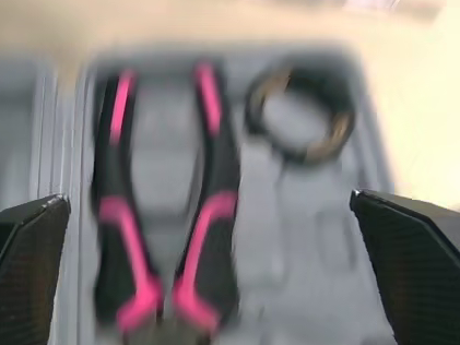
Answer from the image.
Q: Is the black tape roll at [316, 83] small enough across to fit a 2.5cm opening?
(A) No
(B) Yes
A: A
